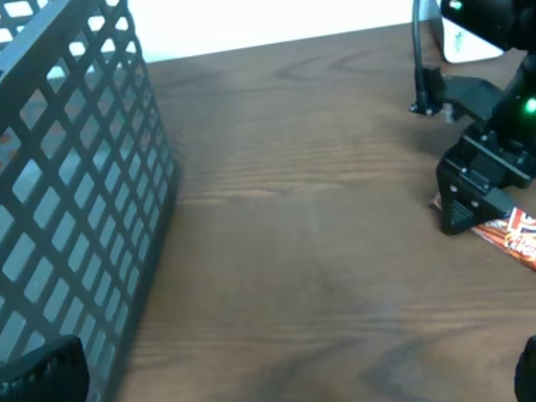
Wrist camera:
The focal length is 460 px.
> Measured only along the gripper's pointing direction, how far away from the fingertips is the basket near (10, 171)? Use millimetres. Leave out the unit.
149
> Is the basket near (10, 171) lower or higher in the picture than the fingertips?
higher
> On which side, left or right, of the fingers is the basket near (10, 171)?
left
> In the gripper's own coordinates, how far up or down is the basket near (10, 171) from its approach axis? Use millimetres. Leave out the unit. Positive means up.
-20
